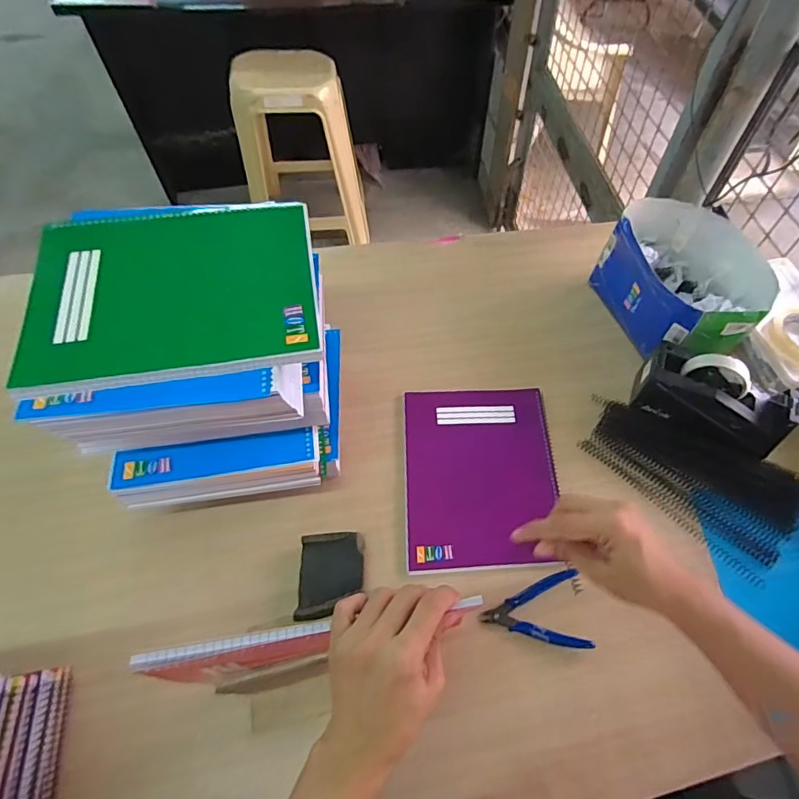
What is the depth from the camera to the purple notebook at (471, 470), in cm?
67.1
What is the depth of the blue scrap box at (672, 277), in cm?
78.4
